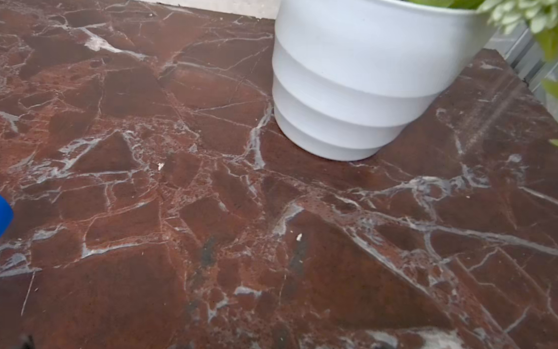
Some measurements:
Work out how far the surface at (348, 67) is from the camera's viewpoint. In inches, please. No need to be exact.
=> 8 in.
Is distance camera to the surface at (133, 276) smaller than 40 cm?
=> Yes.
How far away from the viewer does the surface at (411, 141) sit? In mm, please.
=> 307 mm.
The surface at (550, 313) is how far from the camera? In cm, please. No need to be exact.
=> 23 cm.
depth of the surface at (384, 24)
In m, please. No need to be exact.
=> 0.18 m.
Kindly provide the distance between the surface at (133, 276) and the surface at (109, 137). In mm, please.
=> 106 mm.
